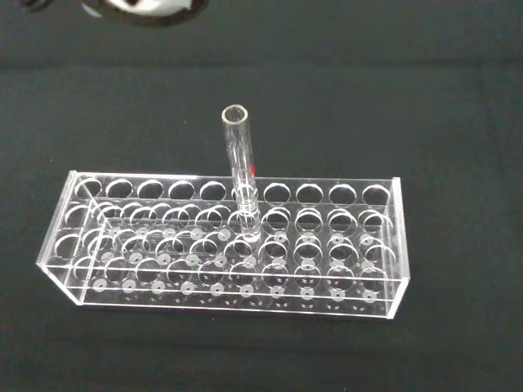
What's the depth of pixel (377, 67) in this frame? Answer: 53.5 centimeters
Estimate how far from the lens pixel (436, 137) is. Answer: 47.8 centimeters
Tell me how far it is between pixel (271, 343) and pixel (377, 67). Answer: 31.7 centimeters
